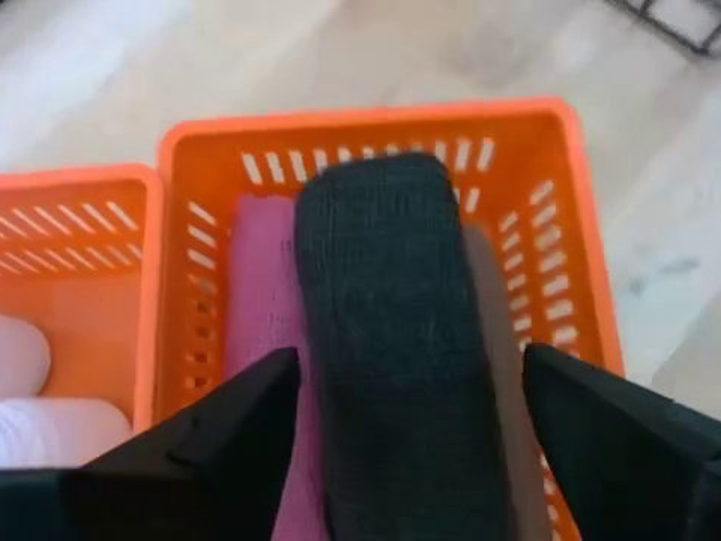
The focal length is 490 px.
Operator: distance from camera to pixel (170, 117) in millimeters? Answer in JSON.
Robot: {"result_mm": 200}
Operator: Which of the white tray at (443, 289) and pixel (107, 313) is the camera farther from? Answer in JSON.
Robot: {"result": null}
Operator: Do you have the orange tray in sight? Answer in JSON.
Robot: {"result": true}
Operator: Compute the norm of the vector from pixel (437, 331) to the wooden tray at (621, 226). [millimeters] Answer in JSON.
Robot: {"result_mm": null}
